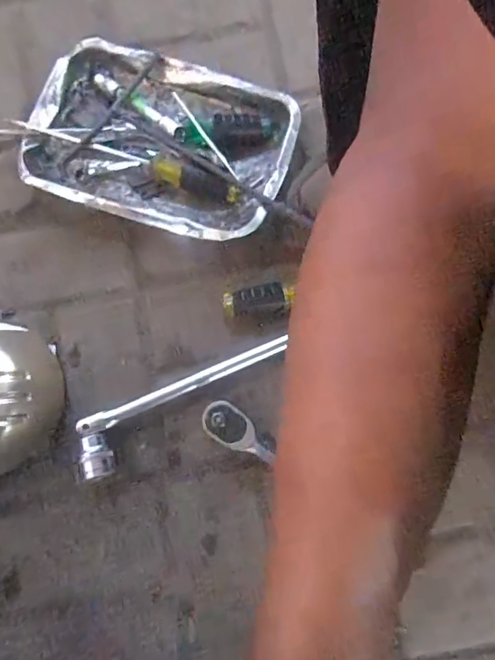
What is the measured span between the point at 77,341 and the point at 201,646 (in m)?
0.34

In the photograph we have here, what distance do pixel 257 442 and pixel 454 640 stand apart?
269mm

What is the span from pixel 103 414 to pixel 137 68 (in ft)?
1.39

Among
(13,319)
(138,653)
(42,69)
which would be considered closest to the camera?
(138,653)

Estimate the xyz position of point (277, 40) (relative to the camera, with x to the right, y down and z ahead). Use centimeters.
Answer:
(3.9, -37.6, 61.3)

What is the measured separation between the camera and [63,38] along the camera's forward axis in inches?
24.01

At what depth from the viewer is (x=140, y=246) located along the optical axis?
0.56 m

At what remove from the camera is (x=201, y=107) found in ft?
1.91

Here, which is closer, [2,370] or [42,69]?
[2,370]

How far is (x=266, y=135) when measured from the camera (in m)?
0.57

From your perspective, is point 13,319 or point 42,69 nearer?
point 13,319

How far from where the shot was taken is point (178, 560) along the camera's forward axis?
487 millimetres

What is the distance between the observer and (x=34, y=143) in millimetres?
559

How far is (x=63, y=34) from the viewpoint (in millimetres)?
610

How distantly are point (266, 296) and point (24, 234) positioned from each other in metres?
0.30

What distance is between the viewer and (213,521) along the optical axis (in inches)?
19.38

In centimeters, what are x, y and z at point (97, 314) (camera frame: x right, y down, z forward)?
(-17.4, -1.8, 54.7)

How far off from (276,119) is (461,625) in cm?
57.9

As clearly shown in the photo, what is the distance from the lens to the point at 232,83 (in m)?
0.57

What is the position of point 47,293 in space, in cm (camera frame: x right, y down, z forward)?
(-23.4, -4.2, 55.2)

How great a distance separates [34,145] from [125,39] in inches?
7.60

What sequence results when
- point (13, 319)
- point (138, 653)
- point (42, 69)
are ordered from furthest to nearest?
point (42, 69)
point (13, 319)
point (138, 653)

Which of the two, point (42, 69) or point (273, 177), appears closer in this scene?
point (273, 177)
